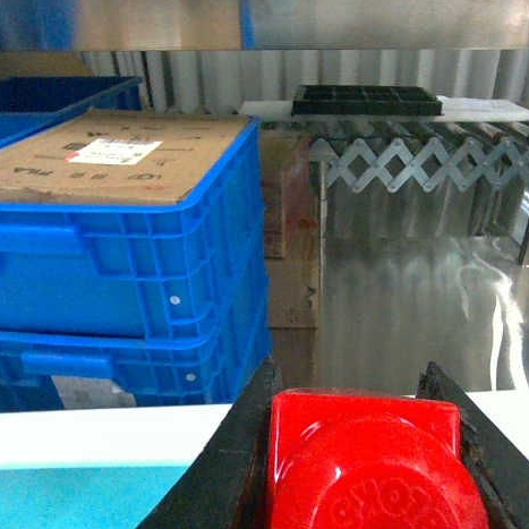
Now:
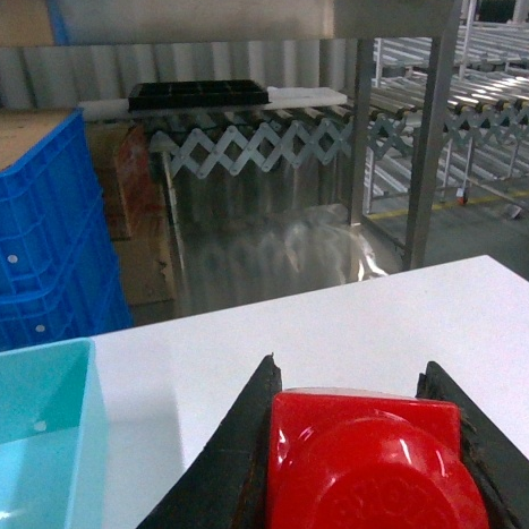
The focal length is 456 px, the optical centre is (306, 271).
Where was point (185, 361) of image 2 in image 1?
hidden
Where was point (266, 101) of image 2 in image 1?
[438, 113]
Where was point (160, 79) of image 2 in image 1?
[322, 81]
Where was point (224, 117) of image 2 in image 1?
[388, 126]
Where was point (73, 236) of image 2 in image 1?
[235, 266]
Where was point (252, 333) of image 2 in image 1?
hidden
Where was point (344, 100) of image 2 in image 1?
[528, 116]
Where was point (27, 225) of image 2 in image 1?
[196, 263]
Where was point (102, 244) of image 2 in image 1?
[257, 267]
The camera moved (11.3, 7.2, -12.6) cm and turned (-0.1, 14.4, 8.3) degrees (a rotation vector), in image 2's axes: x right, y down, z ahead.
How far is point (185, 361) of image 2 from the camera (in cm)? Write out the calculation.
Match in image 1: hidden, so can't triangulate
Estimated depth ≈ 53.9 cm
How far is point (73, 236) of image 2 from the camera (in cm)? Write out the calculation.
Match in image 1: (235, 266)
Lens distortion: small
Corrected for the turn = (235, 266) rotated by (0.1, -14.4, -8.3) degrees = (110, 285)
Parallax in y = 285 − 236 = 49 px
Pixels from centre = 285 − 271 = 14 px
Depth = (focal length × move down − pixels from centre × move ahead) / parallax = (456 × 7.2 − 14 × (-12.6)) / 49 = (3283.2 − (-176.4)) / 49 = 3459.6 / 49 = 70.6 cm
